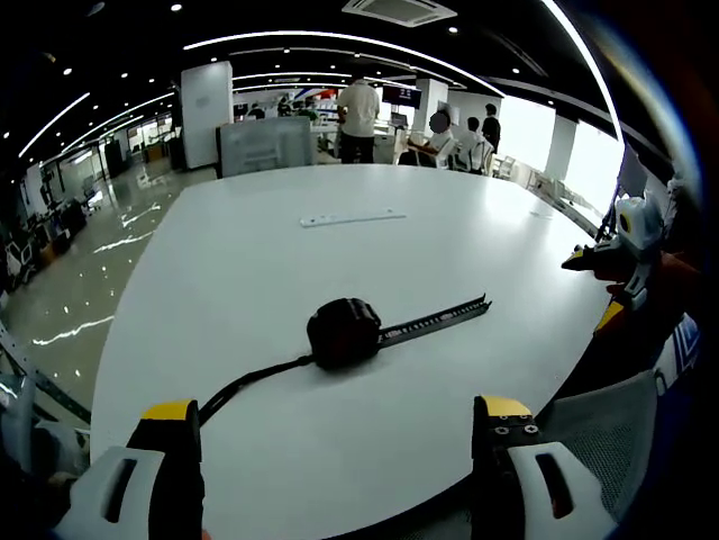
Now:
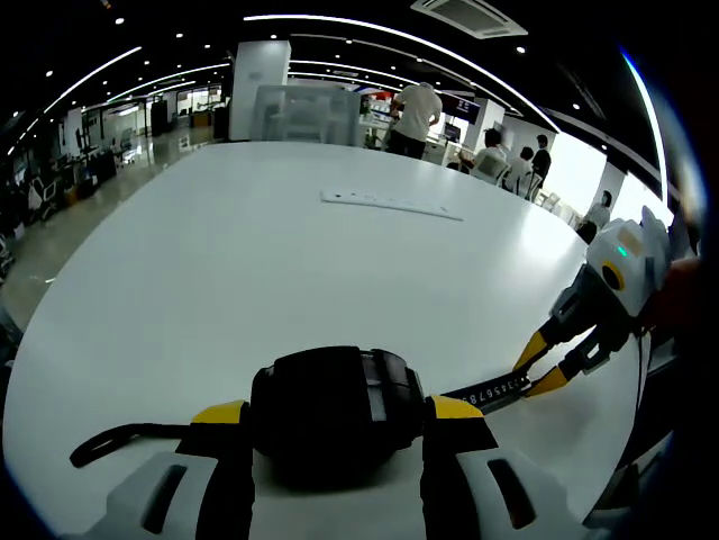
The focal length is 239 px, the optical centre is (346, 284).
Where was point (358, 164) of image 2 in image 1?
[320, 184]
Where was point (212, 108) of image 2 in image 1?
[164, 139]
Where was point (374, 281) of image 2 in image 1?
[350, 274]
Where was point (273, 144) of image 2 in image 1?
[245, 178]
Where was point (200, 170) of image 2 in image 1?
[197, 215]
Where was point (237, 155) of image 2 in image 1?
[216, 198]
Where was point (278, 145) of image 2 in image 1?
[249, 179]
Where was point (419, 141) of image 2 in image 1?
[368, 137]
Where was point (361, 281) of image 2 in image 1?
[342, 276]
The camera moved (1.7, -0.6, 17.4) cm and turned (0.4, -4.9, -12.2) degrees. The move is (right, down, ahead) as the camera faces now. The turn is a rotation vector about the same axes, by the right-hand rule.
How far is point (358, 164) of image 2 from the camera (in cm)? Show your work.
Match in image 1: (320, 184)
Lens distortion: too large to triangulate
Depth ≈ 62.7 cm
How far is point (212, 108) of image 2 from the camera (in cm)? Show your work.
Match in image 1: (164, 139)
Lens distortion: too large to triangulate
Depth ≈ 390.5 cm
